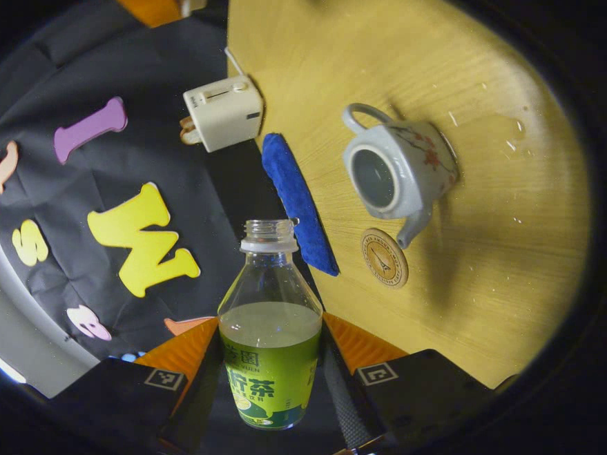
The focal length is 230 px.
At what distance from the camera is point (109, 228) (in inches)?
18.30

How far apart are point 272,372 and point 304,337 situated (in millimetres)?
28

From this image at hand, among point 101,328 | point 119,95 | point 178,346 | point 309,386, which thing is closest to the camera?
point 178,346

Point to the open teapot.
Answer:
(395, 170)

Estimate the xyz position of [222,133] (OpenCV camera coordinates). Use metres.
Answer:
(-0.174, -0.239, 0.420)

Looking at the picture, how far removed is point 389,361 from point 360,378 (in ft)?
0.053

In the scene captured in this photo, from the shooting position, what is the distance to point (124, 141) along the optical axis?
422mm

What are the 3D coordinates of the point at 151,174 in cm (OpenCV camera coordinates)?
(-41.4, -17.0, 48.2)

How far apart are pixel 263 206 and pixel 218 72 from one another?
49.1cm

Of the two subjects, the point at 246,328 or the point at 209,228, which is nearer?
the point at 246,328

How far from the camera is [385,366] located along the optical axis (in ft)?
0.216

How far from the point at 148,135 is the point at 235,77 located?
324 millimetres

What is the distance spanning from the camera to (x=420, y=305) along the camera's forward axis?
0.236 metres

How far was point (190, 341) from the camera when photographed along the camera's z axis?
8.7 cm

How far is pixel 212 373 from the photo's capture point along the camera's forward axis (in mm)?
77

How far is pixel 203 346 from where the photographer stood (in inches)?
3.37

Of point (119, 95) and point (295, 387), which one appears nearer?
point (295, 387)

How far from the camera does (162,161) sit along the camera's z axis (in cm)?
48.5
